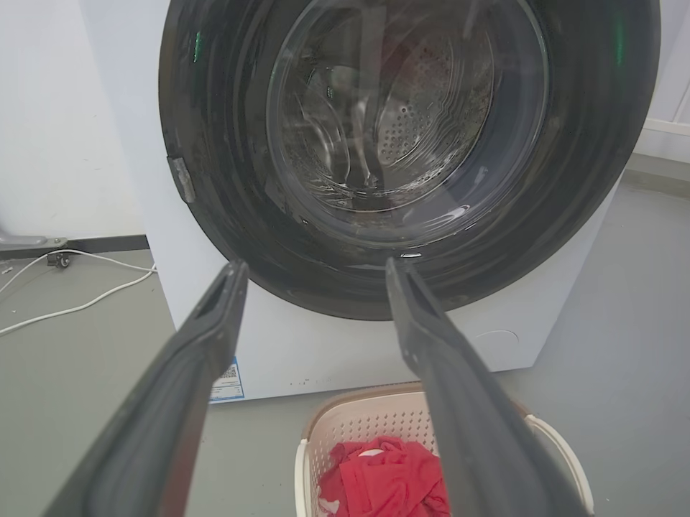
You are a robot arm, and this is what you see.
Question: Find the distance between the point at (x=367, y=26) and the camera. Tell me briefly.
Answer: Estimated at 36.8 cm.

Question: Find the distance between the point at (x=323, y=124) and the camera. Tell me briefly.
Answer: Estimated at 43.3 cm.

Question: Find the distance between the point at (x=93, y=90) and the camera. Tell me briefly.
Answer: Estimated at 80.0 cm.

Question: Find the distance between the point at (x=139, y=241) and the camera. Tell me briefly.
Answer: Estimated at 107.9 cm.

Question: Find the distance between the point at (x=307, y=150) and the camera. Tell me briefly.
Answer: Estimated at 43.6 cm.

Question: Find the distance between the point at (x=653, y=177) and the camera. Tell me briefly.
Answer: Estimated at 145.4 cm.

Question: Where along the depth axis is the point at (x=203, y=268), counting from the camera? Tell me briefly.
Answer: 45.4 cm.

